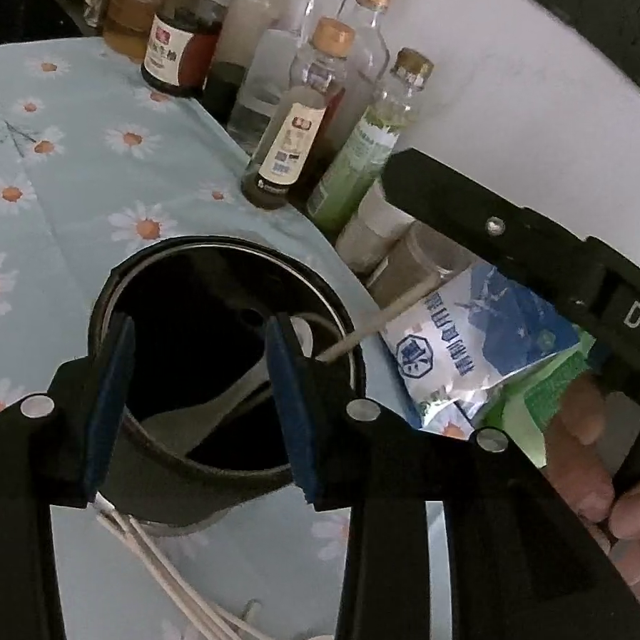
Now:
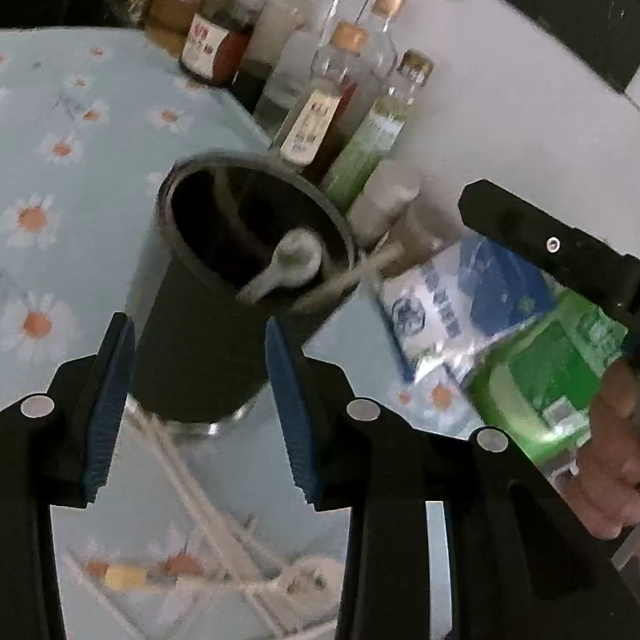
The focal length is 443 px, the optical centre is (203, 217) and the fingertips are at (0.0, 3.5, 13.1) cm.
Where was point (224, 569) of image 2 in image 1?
out of view
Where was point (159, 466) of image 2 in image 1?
[143, 566]
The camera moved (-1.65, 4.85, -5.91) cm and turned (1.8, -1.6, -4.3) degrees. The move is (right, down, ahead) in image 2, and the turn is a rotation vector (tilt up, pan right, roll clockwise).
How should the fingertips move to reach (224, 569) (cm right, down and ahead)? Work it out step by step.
Match in image 1: out of view, so can't triangulate
Depth: about 21.7 cm
Right of the camera: about 1.4 cm
Down from the camera: about 22.6 cm
Offset = (right, down, depth) - fingertips = (1.4, 22.6, 21.7) - (0.0, 3.5, 13.1) = (1.4, 19.1, 8.6) cm
Between the fingers? no
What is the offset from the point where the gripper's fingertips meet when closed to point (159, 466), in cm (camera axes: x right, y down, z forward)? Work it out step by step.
Match in image 1: (143, 566)
Lens distortion: too large to triangulate
Depth: about 26.0 cm
Right of the camera: about -2.9 cm
Down from the camera: about 16.6 cm
Offset = (right, down, depth) - fingertips = (-2.9, 16.6, 26.0) - (0.0, 3.5, 13.1) = (-2.9, 13.1, 12.9) cm
Between the fingers? no
